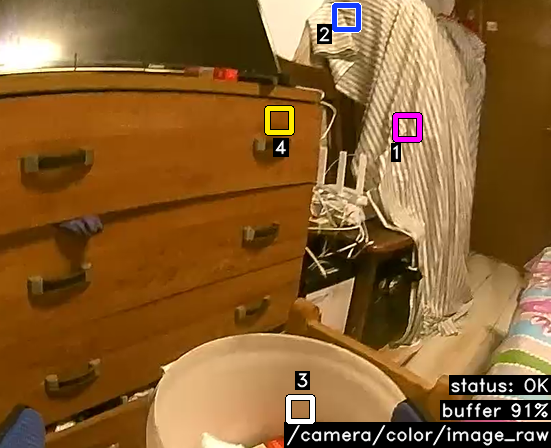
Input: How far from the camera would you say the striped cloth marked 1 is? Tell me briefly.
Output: From the lens, the striped cloth marked 1 is about 55.5 inches away.
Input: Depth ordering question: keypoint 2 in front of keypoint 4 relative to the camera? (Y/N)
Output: N
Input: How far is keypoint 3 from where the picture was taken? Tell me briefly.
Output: The z-distance from the camera to keypoint 3 is 17.4 inches.
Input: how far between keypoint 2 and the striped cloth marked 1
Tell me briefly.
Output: Between keypoint 2 and the striped cloth marked 1, the distance is 19.2 inches.
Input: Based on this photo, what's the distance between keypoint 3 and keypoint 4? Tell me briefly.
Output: The segment joining keypoint 3 and keypoint 4 has a length of 22.0 inches.
